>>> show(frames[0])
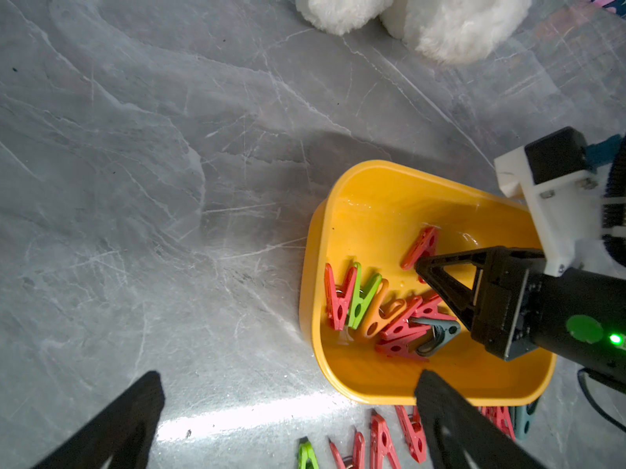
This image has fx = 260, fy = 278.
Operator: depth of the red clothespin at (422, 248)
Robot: approx. 277 mm
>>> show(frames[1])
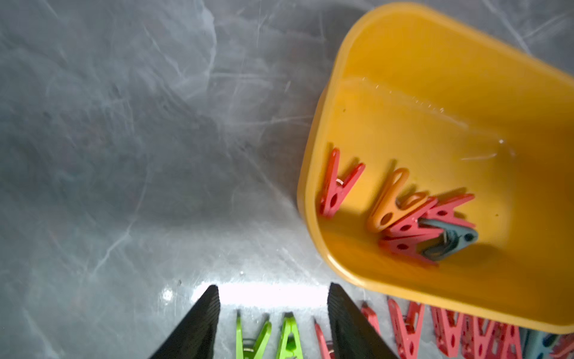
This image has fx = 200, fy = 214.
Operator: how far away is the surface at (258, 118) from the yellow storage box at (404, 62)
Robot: approx. 121 mm
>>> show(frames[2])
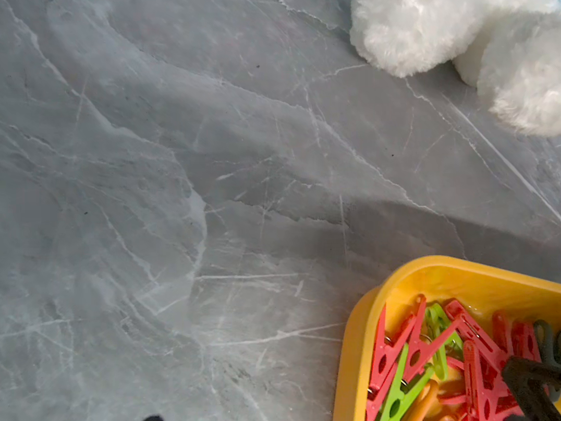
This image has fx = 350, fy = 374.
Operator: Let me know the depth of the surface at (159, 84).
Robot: approx. 256 mm
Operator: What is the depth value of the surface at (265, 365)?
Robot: approx. 220 mm
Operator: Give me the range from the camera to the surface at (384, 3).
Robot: approx. 229 mm
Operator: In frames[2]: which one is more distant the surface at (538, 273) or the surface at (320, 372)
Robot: the surface at (538, 273)
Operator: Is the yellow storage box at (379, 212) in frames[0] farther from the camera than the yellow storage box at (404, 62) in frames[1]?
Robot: yes
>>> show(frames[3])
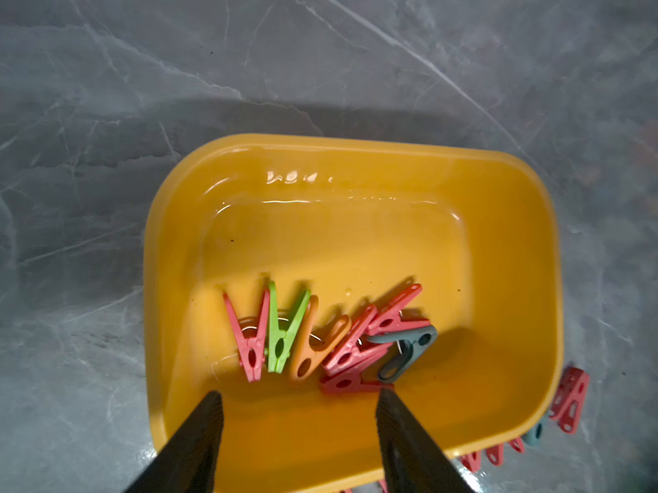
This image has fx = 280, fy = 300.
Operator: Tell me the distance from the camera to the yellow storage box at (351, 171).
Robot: approx. 172 mm
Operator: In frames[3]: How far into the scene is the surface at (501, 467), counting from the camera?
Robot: approx. 258 mm
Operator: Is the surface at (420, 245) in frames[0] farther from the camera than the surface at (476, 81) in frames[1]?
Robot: yes
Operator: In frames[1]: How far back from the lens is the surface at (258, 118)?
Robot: approx. 173 mm
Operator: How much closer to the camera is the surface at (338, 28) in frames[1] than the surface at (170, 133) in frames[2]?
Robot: 63 mm
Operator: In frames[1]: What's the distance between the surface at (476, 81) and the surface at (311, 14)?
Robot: approx. 146 mm
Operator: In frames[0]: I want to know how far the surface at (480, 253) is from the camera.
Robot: approx. 208 mm
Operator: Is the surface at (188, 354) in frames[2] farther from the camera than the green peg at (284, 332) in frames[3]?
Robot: yes
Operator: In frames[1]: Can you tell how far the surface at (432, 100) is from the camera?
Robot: approx. 188 mm
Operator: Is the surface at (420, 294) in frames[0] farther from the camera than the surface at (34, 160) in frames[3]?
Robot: yes
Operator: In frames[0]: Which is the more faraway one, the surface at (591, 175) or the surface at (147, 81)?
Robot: the surface at (147, 81)
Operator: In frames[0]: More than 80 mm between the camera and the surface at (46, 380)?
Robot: yes
